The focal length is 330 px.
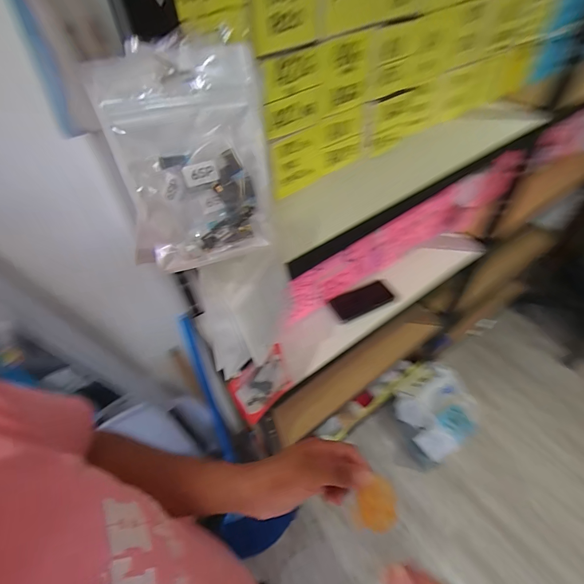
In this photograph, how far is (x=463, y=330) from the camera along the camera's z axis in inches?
60.63

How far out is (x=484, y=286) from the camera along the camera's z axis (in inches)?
50.76

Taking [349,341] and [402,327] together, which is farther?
[402,327]

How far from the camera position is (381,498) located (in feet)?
1.09

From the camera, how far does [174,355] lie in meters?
1.06

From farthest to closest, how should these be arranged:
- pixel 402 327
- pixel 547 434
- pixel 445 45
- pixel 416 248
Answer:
pixel 547 434 > pixel 402 327 > pixel 416 248 > pixel 445 45

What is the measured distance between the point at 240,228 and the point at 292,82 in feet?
0.86

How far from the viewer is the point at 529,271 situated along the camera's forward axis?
1.60 meters

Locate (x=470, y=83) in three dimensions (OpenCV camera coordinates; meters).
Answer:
(0.349, -0.409, 0.654)

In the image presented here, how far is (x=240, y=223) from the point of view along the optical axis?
0.923ft

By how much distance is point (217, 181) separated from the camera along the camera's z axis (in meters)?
0.25

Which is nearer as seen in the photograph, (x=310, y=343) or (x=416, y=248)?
(x=310, y=343)

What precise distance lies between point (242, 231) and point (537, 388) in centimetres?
187.0

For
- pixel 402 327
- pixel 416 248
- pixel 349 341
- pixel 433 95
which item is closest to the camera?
pixel 433 95

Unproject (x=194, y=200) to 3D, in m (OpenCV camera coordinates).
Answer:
(-0.075, -0.070, 0.257)

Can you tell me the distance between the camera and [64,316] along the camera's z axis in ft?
2.40

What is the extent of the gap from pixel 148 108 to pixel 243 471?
35.8 cm

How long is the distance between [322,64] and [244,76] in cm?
27.8

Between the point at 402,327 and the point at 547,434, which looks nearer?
the point at 402,327

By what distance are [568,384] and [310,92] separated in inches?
72.23

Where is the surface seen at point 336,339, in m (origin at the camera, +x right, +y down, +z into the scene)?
(0.102, 0.111, 0.776)

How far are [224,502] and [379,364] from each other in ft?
2.59

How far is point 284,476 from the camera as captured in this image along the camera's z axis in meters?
0.36
